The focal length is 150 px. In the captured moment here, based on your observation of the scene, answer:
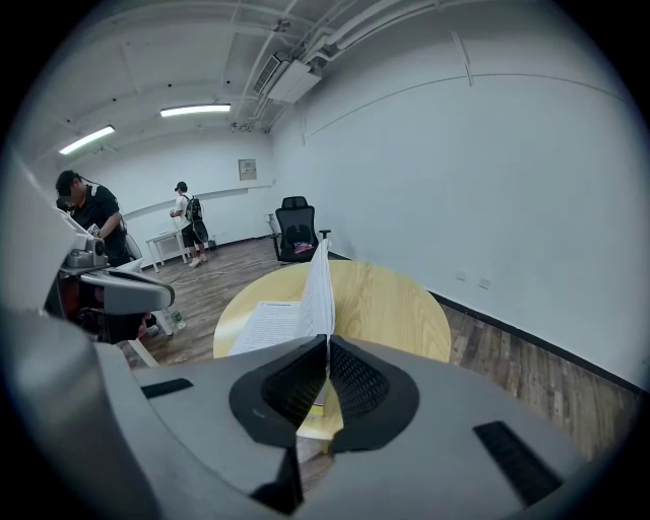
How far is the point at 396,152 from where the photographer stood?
1.293 m

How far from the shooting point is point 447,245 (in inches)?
47.00

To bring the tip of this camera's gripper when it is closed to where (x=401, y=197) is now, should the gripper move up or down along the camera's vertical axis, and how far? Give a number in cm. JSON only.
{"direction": "up", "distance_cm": 72.5}

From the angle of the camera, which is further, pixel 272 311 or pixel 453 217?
pixel 453 217

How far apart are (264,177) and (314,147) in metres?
2.100

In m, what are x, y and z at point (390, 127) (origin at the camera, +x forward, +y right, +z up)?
(1.227, 0.653, 1.414)

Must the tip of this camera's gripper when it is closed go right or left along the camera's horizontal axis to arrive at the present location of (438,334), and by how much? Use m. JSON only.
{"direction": "right", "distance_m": 0.241}

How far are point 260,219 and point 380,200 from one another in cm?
346.6

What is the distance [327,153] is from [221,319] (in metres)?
2.487

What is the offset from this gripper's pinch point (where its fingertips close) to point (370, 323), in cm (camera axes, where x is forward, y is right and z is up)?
(21.5, 10.1, -8.3)

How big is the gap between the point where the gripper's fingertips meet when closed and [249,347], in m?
0.232

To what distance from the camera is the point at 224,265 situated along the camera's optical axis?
250.4cm

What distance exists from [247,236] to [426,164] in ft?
13.829

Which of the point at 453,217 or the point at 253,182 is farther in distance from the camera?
the point at 253,182

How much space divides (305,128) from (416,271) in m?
2.972

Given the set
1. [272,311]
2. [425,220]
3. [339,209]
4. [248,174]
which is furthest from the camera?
[248,174]

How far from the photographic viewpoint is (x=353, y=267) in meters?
0.589

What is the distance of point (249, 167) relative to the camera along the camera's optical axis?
10.965ft

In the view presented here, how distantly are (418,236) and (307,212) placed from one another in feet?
4.579

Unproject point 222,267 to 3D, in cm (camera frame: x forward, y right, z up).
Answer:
(243.8, -188.9, -9.3)

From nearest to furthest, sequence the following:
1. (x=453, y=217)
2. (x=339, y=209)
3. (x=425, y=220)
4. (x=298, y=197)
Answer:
(x=453, y=217) → (x=425, y=220) → (x=298, y=197) → (x=339, y=209)

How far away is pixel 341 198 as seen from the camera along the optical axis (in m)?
2.097

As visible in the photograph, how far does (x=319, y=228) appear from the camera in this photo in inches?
107.60

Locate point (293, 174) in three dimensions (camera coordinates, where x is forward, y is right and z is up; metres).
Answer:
(2.947, -0.744, 1.879)

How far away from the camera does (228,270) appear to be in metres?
2.300

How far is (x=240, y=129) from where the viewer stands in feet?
9.236

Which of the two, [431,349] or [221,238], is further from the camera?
[221,238]
